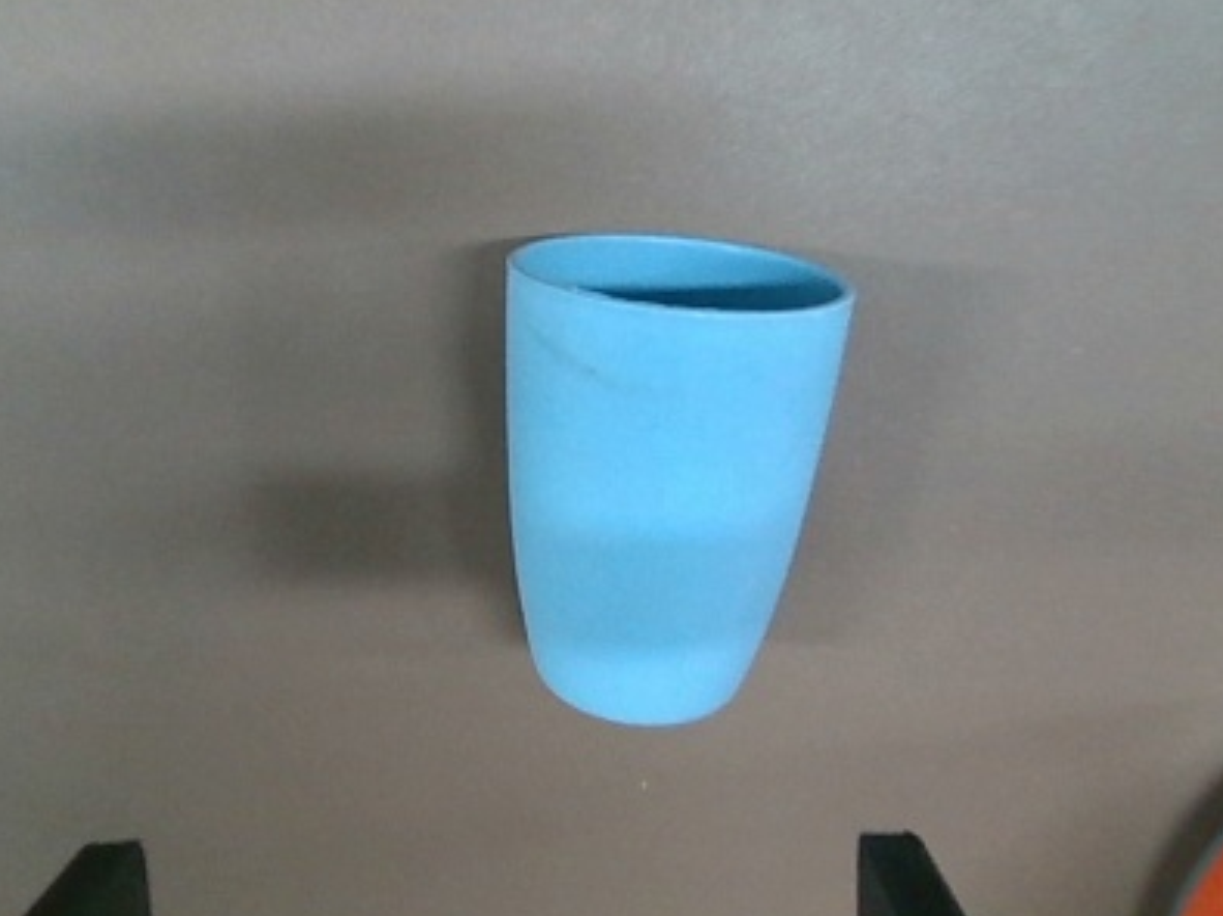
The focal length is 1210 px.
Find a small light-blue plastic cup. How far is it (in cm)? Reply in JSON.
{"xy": [672, 358], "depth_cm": 24.3}
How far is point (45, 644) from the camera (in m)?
0.337
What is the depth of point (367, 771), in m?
0.345
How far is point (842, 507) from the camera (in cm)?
32.0
